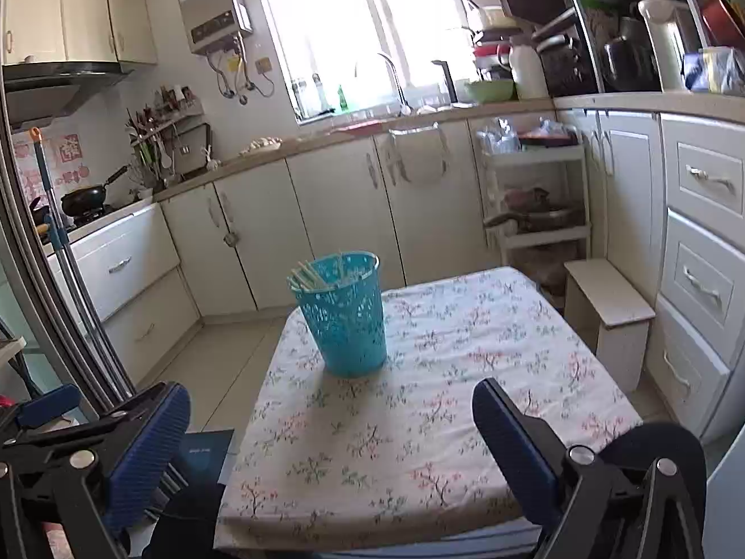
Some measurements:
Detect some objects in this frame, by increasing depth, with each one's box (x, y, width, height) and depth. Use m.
- teal plastic basket: [291, 252, 95, 126], 0.467 m
- white stool: [564, 259, 91, 134], 0.667 m
- frying pan: [483, 206, 98, 26], 0.957 m
- white storage rack: [480, 144, 111, 121], 0.968 m
- green bowl: [466, 80, 48, 23], 1.089 m
- frying pan: [61, 166, 67, 52], 1.334 m

